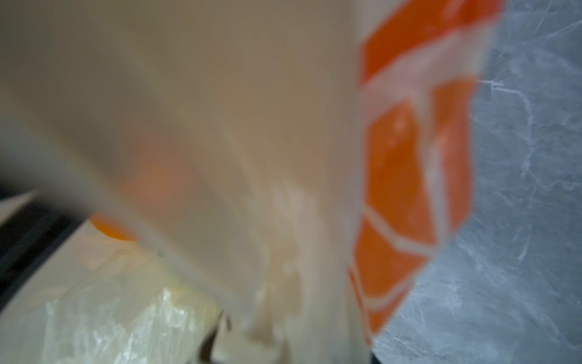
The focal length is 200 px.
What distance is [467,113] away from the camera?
0.16 meters

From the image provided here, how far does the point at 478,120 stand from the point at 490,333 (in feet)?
0.51

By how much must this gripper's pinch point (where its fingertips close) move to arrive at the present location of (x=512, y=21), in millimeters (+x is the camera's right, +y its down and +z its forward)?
(174, -160, 60)

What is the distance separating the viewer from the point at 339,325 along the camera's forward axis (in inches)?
2.63

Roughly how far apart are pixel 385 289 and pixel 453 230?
6.9cm

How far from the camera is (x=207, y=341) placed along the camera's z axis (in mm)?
62

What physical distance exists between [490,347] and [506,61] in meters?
0.21

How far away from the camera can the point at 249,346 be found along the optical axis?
0.06 metres

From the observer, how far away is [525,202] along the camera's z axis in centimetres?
15.6

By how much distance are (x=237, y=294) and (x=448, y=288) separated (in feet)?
0.54

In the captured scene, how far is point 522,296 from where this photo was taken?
0.16m

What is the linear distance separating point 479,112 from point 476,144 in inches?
0.89

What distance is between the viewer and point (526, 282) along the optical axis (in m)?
0.16

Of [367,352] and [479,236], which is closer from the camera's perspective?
[367,352]

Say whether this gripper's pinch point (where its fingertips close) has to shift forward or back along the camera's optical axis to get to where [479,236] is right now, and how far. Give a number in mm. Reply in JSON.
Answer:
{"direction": "forward", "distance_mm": 64}

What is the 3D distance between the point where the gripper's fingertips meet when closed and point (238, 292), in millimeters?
80

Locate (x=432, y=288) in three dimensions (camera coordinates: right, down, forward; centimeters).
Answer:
(11.8, 8.3, 16.1)

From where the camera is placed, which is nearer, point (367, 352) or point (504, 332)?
point (367, 352)

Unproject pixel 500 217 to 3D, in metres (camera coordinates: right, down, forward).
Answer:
(0.167, 0.030, 0.157)

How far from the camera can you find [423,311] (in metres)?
0.16

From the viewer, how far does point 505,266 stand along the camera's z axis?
0.16 meters

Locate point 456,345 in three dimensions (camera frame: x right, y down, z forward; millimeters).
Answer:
(136, 125, 161)

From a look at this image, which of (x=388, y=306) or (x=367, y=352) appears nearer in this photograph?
(x=367, y=352)

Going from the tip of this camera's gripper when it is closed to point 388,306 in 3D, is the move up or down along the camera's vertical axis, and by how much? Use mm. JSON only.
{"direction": "down", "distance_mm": 47}

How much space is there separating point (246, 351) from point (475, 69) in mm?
225
